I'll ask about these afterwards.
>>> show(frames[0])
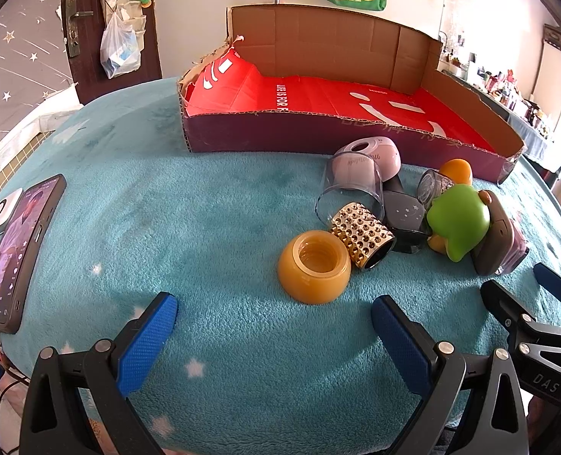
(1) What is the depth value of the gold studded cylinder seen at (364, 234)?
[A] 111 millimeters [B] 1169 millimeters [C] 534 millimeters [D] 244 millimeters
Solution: A
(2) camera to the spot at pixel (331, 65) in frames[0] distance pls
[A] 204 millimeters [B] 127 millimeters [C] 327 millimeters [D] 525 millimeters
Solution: C
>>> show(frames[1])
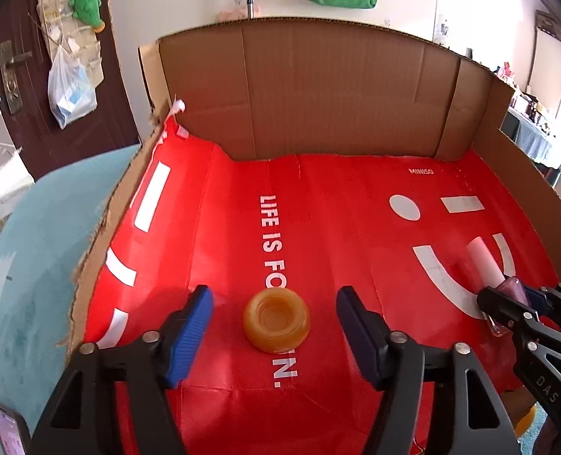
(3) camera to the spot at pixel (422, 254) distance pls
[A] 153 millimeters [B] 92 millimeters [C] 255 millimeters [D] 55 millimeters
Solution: A
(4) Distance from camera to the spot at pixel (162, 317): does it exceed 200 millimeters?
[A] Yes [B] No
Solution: B
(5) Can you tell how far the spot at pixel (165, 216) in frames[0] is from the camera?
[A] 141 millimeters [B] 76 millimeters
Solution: A
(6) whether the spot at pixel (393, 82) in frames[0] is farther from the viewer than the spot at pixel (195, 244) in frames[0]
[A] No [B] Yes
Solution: B
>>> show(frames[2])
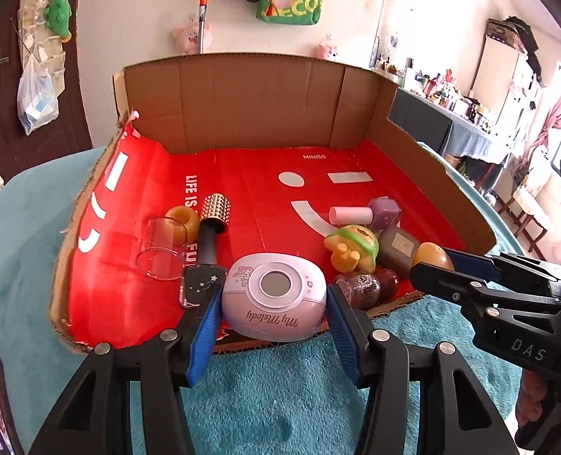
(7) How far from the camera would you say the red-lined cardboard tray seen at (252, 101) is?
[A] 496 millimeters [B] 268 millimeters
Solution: B
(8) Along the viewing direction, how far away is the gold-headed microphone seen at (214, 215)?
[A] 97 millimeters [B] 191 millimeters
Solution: B
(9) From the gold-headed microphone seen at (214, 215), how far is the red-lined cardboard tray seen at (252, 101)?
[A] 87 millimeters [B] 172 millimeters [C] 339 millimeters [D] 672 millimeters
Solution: B
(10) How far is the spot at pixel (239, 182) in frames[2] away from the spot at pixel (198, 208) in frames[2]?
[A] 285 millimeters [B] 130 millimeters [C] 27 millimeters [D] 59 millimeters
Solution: D
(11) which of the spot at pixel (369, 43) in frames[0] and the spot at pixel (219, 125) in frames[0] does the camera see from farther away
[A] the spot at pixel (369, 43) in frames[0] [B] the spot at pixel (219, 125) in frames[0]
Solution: A
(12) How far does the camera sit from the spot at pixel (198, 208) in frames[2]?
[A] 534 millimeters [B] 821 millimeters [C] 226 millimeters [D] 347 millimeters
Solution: C
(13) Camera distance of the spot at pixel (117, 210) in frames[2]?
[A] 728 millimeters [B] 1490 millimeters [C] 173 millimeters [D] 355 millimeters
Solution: C
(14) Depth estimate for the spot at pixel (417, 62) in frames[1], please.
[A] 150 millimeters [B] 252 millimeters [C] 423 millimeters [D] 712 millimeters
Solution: A
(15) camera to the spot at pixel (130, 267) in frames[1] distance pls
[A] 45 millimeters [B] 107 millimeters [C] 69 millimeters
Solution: B
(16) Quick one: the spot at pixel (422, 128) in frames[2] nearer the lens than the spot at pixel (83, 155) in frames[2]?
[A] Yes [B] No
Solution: B
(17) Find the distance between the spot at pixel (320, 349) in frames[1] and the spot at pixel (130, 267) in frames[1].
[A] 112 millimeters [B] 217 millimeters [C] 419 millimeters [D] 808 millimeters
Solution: A
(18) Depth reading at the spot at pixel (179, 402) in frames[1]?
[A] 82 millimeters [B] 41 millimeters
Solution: A
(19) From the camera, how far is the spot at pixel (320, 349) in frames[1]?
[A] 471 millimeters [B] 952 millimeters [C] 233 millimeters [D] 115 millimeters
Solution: D
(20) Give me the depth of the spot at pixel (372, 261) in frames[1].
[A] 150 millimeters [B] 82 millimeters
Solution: A
